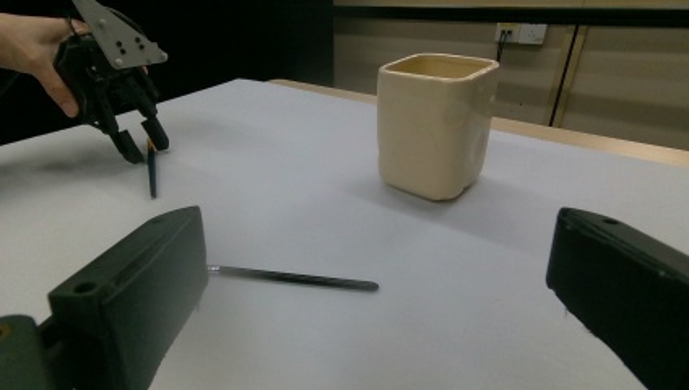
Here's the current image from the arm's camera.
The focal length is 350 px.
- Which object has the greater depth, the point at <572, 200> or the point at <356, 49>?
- The point at <356, 49>.
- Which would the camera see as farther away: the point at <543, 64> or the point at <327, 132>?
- The point at <543, 64>.
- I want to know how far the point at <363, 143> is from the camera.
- 430 mm.
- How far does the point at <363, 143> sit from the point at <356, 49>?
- 1461 mm.
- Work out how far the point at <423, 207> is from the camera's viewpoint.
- 311 mm.
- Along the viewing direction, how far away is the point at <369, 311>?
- 219 mm.
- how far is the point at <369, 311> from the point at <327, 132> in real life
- 295 mm.
